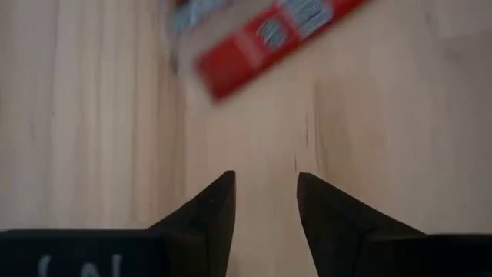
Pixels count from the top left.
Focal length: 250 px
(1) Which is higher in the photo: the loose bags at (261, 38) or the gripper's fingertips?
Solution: the loose bags at (261, 38)
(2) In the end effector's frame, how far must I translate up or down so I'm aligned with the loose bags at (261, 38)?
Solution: up 2.5 in
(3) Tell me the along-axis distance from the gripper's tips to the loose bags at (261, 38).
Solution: about 5.1 in
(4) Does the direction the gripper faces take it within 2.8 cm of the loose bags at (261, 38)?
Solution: no
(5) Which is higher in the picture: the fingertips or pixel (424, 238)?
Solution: the fingertips
